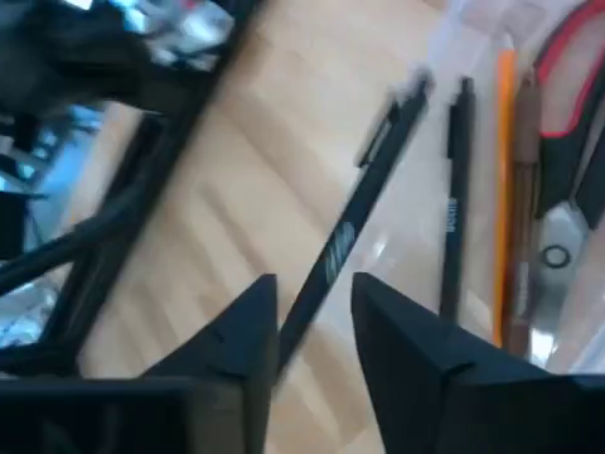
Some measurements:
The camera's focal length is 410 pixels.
Relative to the gripper's fingertips, the orange pencil at (503, 189) is positioned 3.9 in to the right, 0.0 in up and 4.0 in forward.
The sideways and vertical offset from the gripper's axis to the red-handled scissors at (589, 76) is 5.0 in to the right and 2.1 in up.
Distance from the claw tips to the black pen at (453, 189) is estimated at 5.7 in.
The approach-axis offset between the TCP and the red-handled scissors at (589, 76) is 3.9 in.
